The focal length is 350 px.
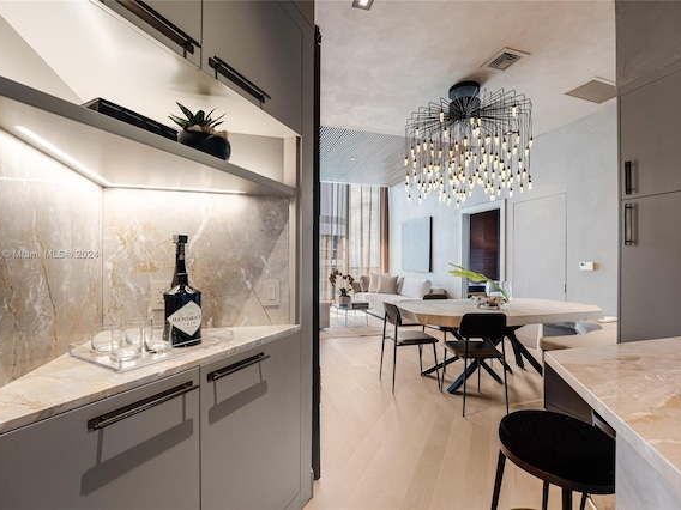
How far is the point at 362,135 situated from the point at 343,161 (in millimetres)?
1327

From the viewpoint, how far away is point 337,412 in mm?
2764

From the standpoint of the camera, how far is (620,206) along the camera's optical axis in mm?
2237

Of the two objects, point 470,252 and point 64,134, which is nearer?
point 64,134

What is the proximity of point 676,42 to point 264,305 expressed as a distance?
2.59m

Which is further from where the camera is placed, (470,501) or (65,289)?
(470,501)

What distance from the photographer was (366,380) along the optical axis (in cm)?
351

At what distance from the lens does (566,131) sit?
14.6 ft

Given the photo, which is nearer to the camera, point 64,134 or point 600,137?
point 64,134

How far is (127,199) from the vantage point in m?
1.33

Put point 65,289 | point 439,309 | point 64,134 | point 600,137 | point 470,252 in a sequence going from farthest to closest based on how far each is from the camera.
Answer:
point 470,252, point 600,137, point 439,309, point 65,289, point 64,134

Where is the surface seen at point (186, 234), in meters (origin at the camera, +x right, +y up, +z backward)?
(-0.65, 0.09, -1.43)

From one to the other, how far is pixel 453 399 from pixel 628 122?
237 centimetres

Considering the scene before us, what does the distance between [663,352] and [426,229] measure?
6.12 metres

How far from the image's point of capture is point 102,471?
2.64 ft

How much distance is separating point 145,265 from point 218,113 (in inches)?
27.4

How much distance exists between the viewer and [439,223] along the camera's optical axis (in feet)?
22.4

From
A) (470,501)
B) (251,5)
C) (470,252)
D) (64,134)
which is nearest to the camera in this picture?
(64,134)

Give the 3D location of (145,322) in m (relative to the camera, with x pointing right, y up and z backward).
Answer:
(-0.69, -0.24, -1.19)

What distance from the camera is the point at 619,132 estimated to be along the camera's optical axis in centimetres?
223

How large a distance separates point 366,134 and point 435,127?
1.10 m

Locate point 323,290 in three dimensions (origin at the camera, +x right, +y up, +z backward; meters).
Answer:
(-0.44, -0.86, -8.44)

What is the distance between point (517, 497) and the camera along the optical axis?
1.78 metres
